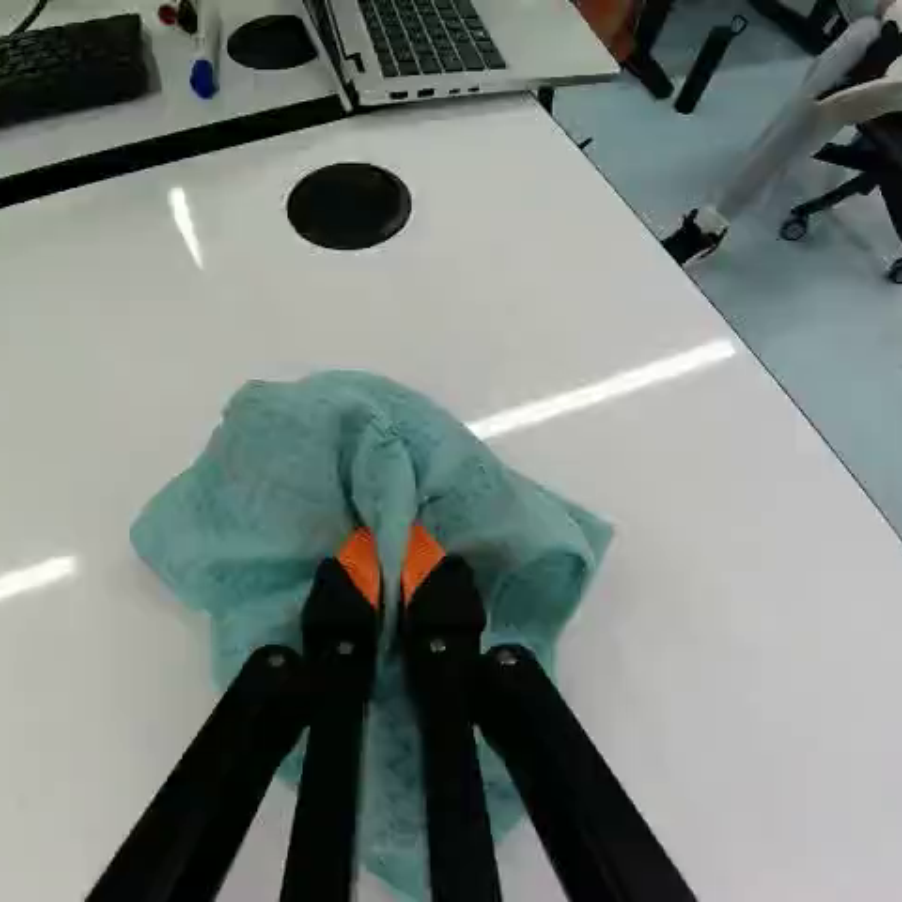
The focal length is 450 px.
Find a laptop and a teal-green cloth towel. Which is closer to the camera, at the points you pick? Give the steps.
Laptop: pixel (393, 51), depth: about 36.6 cm
Teal-green cloth towel: pixel (314, 459), depth: about 17.4 cm
Comparison: 17.4 < 36.6
Closer to the camera: teal-green cloth towel
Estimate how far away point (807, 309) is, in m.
1.272
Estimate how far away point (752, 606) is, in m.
0.213
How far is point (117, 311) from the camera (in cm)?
28.7
